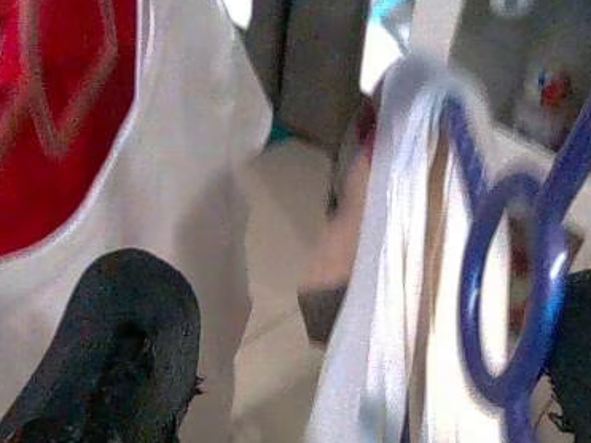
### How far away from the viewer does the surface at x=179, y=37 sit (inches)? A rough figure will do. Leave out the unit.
13

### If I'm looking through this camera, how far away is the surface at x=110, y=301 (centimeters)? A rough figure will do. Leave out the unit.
8

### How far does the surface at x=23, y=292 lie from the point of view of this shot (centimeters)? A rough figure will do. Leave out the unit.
21

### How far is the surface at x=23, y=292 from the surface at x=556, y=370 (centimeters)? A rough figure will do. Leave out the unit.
17

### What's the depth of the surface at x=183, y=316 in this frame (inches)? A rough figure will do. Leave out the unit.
4

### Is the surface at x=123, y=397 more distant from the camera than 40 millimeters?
yep

